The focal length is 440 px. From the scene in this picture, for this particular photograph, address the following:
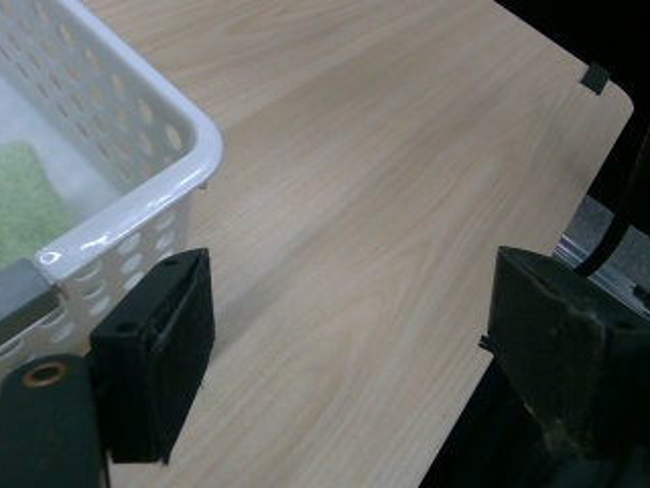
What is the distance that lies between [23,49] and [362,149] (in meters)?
0.180

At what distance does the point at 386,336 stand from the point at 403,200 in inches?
3.45

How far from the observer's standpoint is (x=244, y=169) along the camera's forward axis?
0.242 m

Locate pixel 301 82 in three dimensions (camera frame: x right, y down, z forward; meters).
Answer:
(-0.016, -0.107, 0.292)

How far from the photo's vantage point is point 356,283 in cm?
22.3

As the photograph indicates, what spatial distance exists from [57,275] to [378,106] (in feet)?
0.800

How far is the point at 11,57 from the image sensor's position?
20.7 centimetres

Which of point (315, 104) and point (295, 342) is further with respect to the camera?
point (315, 104)

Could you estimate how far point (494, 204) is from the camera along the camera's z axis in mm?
281

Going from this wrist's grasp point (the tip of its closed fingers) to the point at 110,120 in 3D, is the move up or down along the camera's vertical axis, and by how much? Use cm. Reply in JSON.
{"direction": "up", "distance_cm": 5.7}

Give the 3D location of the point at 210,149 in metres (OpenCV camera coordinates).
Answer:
(-0.035, -0.029, 0.134)

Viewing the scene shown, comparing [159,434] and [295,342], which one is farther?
[295,342]

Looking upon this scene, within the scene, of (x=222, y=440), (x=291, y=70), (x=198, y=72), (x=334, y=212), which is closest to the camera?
(x=222, y=440)

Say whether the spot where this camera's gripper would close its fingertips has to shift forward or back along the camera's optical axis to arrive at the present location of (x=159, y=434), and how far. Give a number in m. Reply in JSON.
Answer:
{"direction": "back", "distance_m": 0.050}

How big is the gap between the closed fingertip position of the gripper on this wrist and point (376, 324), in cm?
10.7

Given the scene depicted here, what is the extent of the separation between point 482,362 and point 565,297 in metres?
0.169

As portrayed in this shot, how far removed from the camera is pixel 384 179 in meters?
0.267

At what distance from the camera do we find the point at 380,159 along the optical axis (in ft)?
0.900

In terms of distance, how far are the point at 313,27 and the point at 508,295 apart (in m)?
0.304

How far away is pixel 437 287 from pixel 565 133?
0.659ft

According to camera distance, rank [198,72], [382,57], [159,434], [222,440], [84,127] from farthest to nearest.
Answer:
[382,57] → [198,72] → [84,127] → [222,440] → [159,434]

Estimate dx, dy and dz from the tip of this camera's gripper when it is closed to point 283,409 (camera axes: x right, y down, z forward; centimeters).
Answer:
(-2.5, 6.1, 6.8)

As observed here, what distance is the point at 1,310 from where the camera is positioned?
0.096 meters

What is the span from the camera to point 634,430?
61 millimetres

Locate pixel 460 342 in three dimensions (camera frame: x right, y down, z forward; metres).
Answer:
(0.068, 0.050, 0.222)

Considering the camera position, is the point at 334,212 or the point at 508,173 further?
the point at 508,173

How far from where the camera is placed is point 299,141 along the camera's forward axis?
26.4 cm
